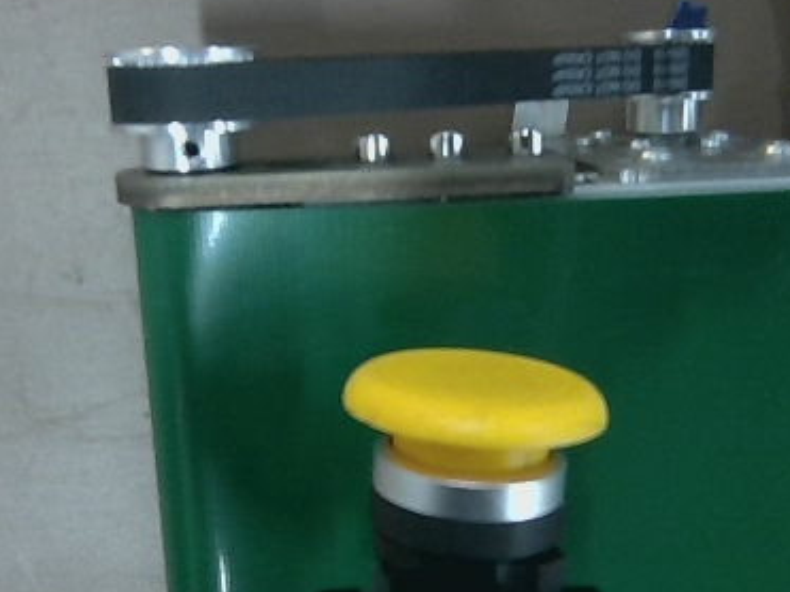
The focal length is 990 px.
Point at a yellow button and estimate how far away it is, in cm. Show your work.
Pixel: (475, 399)
Opposite edges: (345, 407), (607, 420)
Size in pixels = √((607 − 345)² + (420 − 407)²) = 262 px
Physical size ≈ 3.8 cm
Depth = focal length × physical size / size in pixels = 990 × 3.8 / 262 = 14.4 cm
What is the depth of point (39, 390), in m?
0.251
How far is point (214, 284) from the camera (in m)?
0.175
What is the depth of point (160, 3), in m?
0.230
